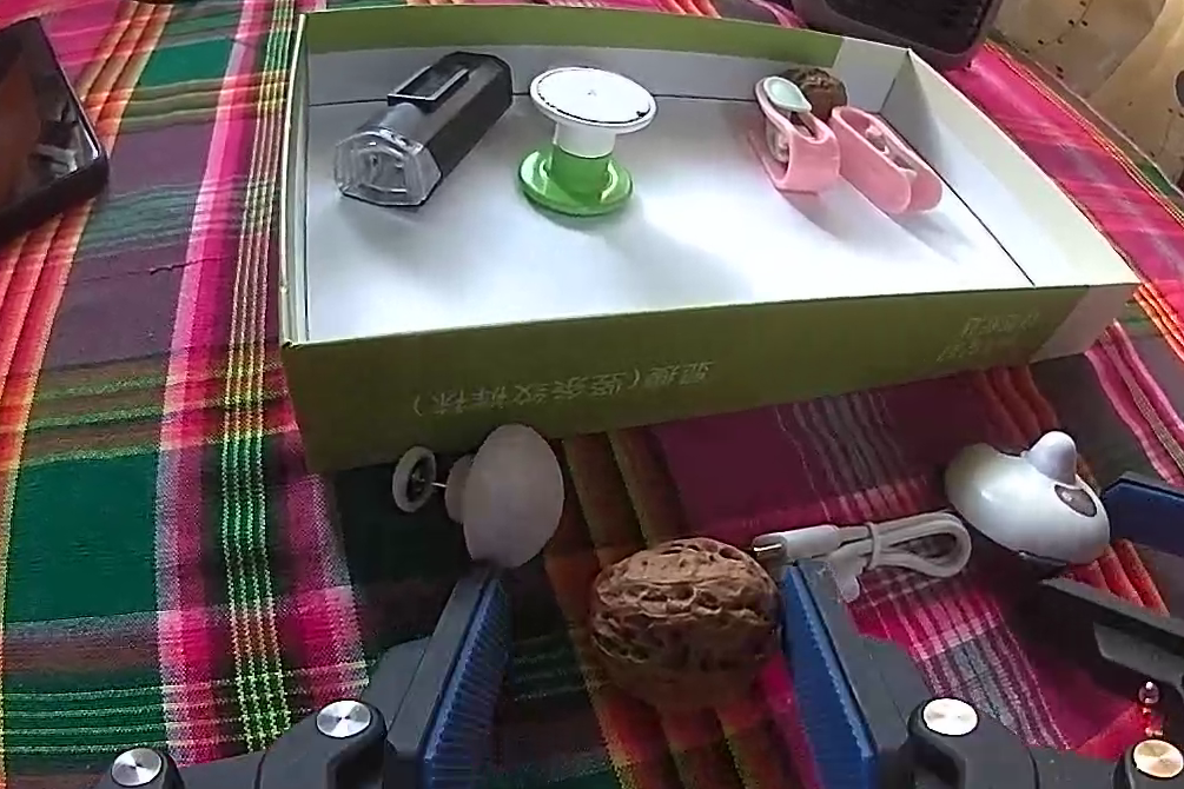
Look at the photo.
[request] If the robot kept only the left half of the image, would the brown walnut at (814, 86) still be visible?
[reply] No.
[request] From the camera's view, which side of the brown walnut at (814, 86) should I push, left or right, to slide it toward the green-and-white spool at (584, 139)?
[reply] Right.
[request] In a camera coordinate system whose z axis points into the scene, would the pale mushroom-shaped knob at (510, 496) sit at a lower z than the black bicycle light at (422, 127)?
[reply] Yes.
